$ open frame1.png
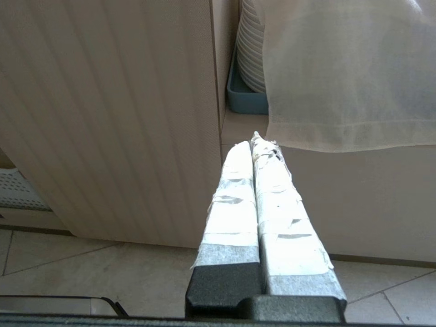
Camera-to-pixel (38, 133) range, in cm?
48.7 centimetres
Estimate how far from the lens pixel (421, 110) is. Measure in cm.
41.9 centimetres
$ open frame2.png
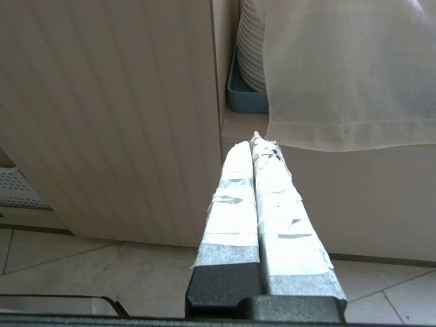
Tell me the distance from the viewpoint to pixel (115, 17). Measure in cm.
32.3 centimetres
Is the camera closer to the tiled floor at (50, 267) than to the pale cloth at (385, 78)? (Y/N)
N
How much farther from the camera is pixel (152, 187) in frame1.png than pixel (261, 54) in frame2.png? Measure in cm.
12.1 centimetres
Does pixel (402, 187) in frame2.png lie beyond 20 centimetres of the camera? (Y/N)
Y
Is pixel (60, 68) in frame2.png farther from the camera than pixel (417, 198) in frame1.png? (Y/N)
N
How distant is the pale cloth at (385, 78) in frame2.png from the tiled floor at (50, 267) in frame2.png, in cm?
84.6 centimetres
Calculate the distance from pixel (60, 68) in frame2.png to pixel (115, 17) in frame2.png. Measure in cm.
11.7 centimetres
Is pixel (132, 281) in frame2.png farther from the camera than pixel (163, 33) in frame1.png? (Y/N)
Y
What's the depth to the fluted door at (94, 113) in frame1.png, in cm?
43.6 centimetres
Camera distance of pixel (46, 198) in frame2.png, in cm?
64.0 centimetres
